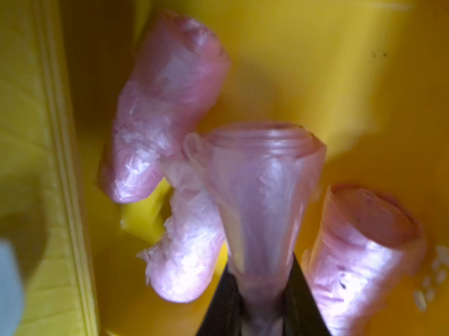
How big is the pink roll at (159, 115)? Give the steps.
Actual size ≈ 9.4 cm
Opposite edges: (121, 202), (200, 23)
Size in pixels = √((200 - 121)² + (202 - 23)²) = 196 px
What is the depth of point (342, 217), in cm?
9.4
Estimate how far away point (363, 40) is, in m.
0.098
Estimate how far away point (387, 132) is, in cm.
10.6
